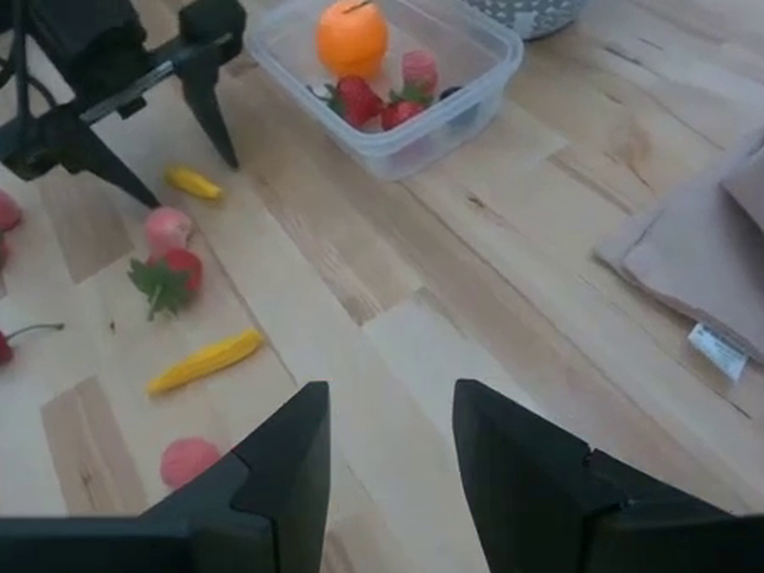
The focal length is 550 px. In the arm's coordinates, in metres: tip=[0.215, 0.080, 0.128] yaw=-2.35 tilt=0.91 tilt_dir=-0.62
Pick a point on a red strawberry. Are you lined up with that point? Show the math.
Red strawberry: at (351, 98)
Going straight down, the gripper lands at: (434, 526)
Gap right in the picture ≈ -0.031 m
Gap up in the picture ≈ 0.262 m
Picture right, in the arm's axes = (cos(yaw), sin(yaw)) = (cos(-2.35), sin(-2.35)) = (-0.703, -0.711)
Picture up, in the arm's axes = (-sin(yaw), cos(yaw)) = (0.711, -0.703)
Move = gap right × picture right + gap up × picture up = -0.031 × (-0.703, -0.711) + 0.262 × (0.711, -0.703) = (0.208, -0.162) m
Goal = tip + move = (0.215, 0.080) + (0.208, -0.162) = (0.423, -0.082) m
Length of the move = √(0.208² + (-0.162)²) = 0.264 m
Lined up (within 0.02 m)? 0.264 ≥ 0.02, so no
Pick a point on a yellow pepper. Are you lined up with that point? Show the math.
Yellow pepper: at (231, 351)
Going straight down, the gripper lands at: (434, 526)
Gap right in the picture ≈ -0.101 m
Gap up in the picture ≈ 0.092 m
Picture right, in the arm's axes = (cos(yaw), sin(yaw)) = (cos(-2.35), sin(-2.35)) = (-0.703, -0.711)
Picture up, in the arm's axes = (-sin(yaw), cos(yaw)) = (0.711, -0.703)
Move = gap right × picture right + gap up × picture up = -0.101 × (-0.703, -0.711) + 0.092 × (0.711, -0.703) = (0.136, 0.007) m
Goal = tip + move = (0.215, 0.080) + (0.136, 0.007) = (0.351, 0.087) m
Length of the move = √(0.136² + 0.007²) = 0.136 m
Lined up (within 0.02 m)? 0.136 ≥ 0.02, so no
